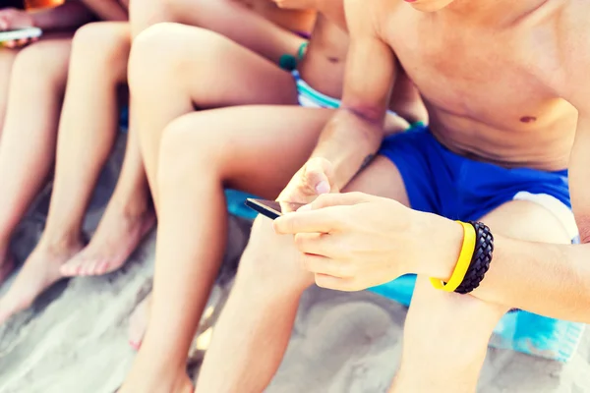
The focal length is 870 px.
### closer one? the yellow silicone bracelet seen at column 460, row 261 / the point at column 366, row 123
yellow silicone bracelet seen at column 460, row 261

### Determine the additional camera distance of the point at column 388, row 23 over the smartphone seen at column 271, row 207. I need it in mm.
214

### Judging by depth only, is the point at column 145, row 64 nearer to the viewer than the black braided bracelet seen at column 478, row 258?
no

